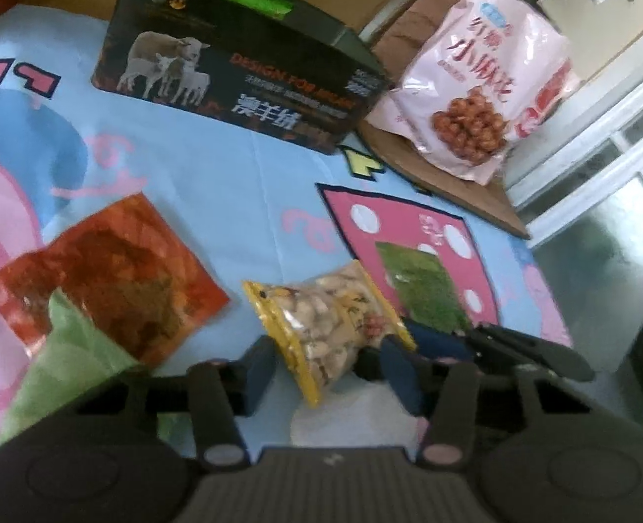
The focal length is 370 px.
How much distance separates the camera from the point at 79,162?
0.509 ft

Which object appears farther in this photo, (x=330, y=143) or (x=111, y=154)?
(x=330, y=143)

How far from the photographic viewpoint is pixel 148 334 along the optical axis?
13.2cm

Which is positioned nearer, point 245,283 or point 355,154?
point 245,283

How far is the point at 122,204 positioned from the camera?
149 millimetres

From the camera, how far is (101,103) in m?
0.18

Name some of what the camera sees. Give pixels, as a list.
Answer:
- glaring window (621,194)

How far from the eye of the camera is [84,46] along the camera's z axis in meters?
0.20

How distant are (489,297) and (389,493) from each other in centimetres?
31.3

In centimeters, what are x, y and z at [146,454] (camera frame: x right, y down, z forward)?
(-3.3, 3.6, 5.7)

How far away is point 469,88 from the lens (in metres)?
0.34

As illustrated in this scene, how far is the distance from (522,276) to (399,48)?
0.31 meters

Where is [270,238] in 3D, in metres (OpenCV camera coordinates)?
(-0.029, -0.013, 0.207)

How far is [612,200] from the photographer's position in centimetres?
46.2

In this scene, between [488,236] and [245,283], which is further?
[488,236]

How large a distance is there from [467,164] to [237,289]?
35.4 cm

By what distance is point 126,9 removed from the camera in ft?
0.50

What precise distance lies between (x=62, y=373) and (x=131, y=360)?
0.085ft
